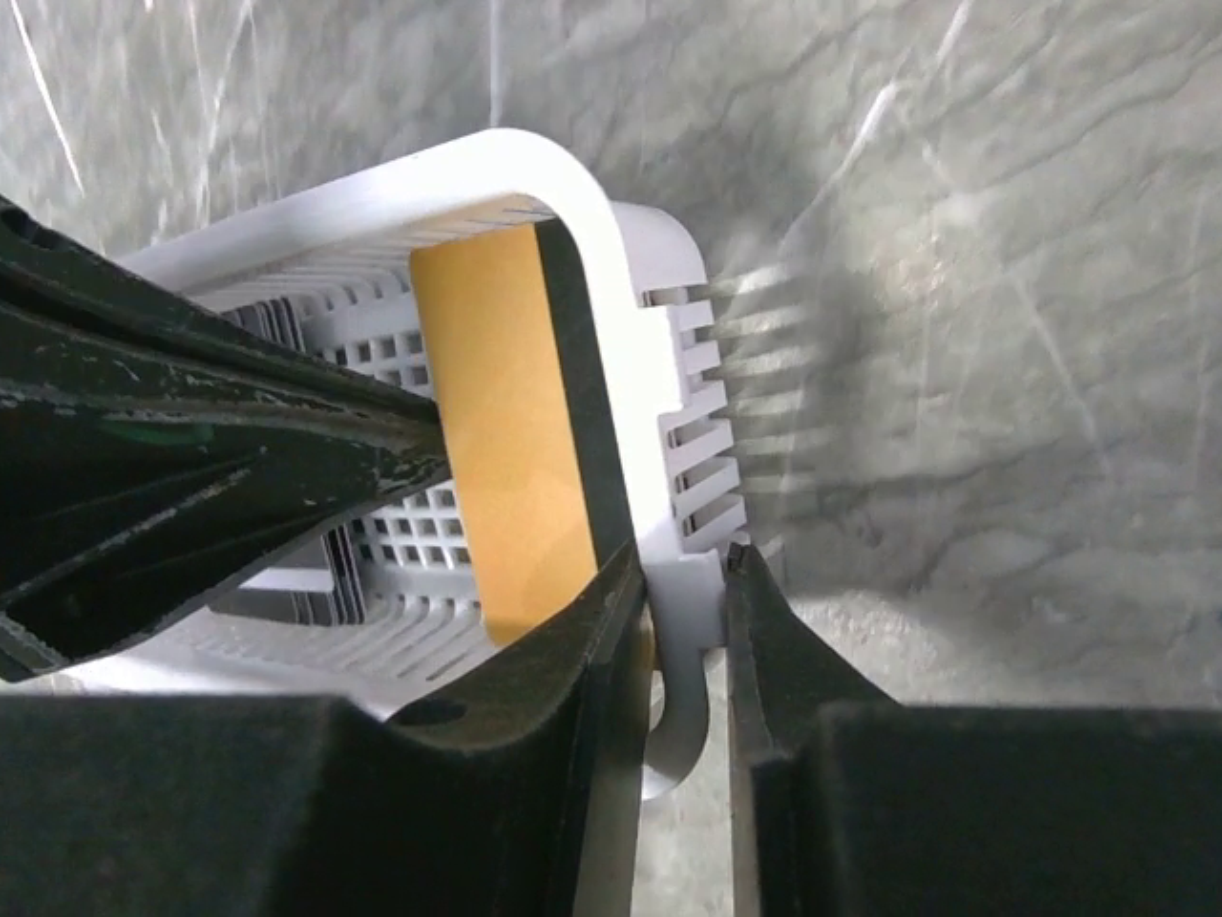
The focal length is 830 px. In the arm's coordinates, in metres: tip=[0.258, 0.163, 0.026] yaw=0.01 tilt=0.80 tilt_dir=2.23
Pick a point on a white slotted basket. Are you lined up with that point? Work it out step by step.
White slotted basket: pixel (312, 249)
Going straight down, the gripper lands at: (739, 531)
Offset right in the image ≈ -0.064 m
Offset up in the image ≈ 0.055 m
Image right, in the arm's axes = (cos(yaw), sin(yaw)) = (cos(0.01), sin(0.01)) = (1.000, 0.010)
Image up, in the arm's axes = (-sin(yaw), cos(yaw)) = (-0.010, 1.000)
Move = offset right · image right + offset up · image up = -0.064 · (1.000, 0.010) + 0.055 · (-0.010, 1.000) = (-0.065, 0.054) m
New position = tip + move = (0.258, 0.163) + (-0.065, 0.054) = (0.193, 0.217) m
Length of the move = √((-0.065)² + 0.054²) = 0.085 m
Lined up (within 0.02 m)? 0.085 ≥ 0.02, so no
